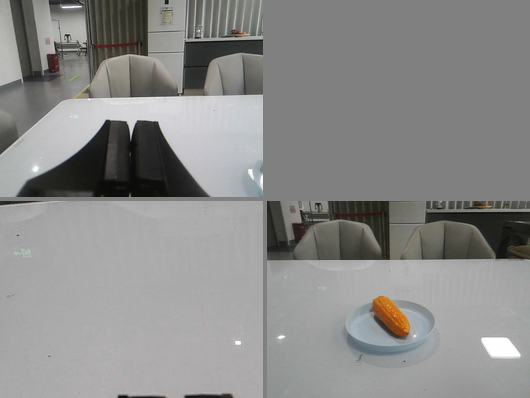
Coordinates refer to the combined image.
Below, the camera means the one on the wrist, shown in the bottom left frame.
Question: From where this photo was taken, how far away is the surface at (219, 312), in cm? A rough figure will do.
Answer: 47 centimetres

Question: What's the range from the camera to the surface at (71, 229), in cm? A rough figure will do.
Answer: 76 centimetres

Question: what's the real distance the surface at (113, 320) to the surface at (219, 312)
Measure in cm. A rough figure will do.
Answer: 11 centimetres

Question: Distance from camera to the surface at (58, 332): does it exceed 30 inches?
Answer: no

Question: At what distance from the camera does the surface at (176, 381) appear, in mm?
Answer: 385 millimetres

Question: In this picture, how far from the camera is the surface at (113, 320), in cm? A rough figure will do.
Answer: 49 centimetres

